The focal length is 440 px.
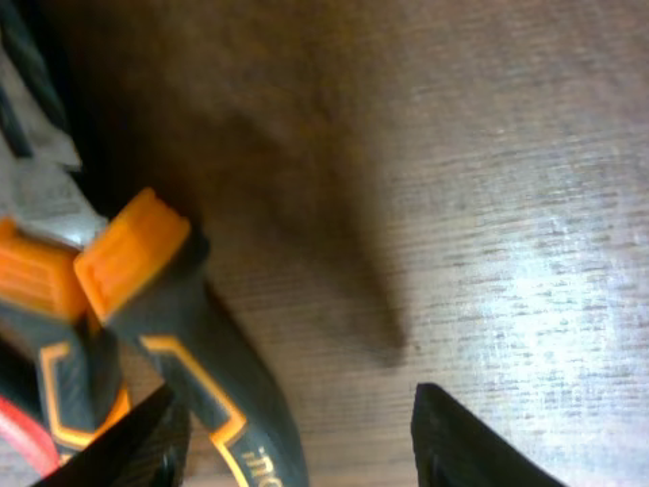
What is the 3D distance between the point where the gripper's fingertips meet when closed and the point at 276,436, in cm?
1.0

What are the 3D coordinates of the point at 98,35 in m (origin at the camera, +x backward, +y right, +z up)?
(-0.072, -0.039, 0.036)

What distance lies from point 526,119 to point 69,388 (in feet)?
0.336

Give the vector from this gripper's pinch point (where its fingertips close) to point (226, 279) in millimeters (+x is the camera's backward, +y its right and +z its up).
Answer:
(-1, -15, 27)

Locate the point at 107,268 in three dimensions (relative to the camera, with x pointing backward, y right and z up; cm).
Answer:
(-7.3, -3.7, -0.4)

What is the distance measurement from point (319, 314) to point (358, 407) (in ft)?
0.102

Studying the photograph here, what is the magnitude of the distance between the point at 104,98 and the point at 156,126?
0.034ft

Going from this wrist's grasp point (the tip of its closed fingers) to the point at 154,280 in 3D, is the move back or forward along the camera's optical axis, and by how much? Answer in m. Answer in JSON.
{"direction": "back", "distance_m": 0.020}

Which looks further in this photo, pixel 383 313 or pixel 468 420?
pixel 383 313

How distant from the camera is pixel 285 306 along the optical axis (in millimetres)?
99

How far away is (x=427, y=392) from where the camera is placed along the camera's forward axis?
3.43 inches

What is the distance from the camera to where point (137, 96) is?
0.253 feet

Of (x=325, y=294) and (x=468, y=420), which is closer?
(x=468, y=420)

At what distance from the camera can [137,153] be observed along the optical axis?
0.270 feet

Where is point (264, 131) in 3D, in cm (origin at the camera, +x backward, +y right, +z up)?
(-8.0, -1.1, 2.0)

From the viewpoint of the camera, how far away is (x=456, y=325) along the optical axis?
0.100 m

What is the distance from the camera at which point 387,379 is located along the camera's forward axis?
10.8 cm

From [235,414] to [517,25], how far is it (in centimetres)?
8.8

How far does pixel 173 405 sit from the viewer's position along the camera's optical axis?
82mm

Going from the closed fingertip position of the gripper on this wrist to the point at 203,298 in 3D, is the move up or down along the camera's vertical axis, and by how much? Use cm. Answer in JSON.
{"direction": "up", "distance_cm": 2.4}

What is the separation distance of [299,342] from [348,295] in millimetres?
18

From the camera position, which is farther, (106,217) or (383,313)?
(383,313)

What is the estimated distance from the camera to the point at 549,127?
7.9 cm

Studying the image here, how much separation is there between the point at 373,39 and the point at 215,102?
0.096 feet

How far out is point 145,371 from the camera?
4.27 inches
